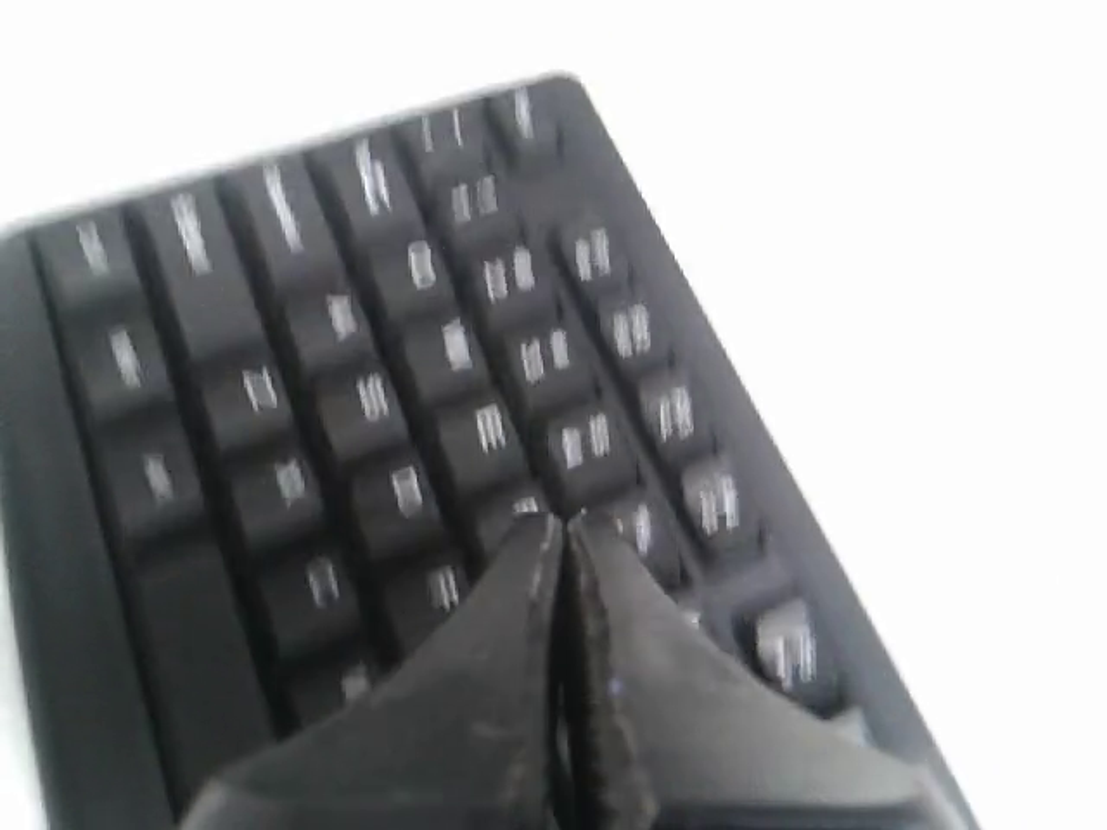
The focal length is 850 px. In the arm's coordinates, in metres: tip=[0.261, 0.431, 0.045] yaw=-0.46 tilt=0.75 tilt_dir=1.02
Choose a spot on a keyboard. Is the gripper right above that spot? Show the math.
Keyboard: at (298, 370)
Where the gripper would land: (527, 654)
Offset right in the picture ≈ -0.047 m
Offset up in the picture ≈ 0.050 m
Picture right, in the arm's axes = (cos(yaw), sin(yaw)) = (cos(-0.46), sin(-0.46)) = (0.896, -0.444)
Picture up, in the arm's axes = (-sin(yaw), cos(yaw)) = (0.444, 0.896)
Move = offset right * picture right + offset up * picture up = -0.047 * (0.896, -0.444) + 0.050 * (0.444, 0.896) = (-0.020, 0.066) m
Target = tip + move = (0.261, 0.431) + (-0.020, 0.066) = (0.241, 0.497) m
Length of the move = sqrt((-0.020)^2 + 0.066^2) = 0.069 m
Lined up (within 0.02 m)? 0.069 >= 0.02, so no
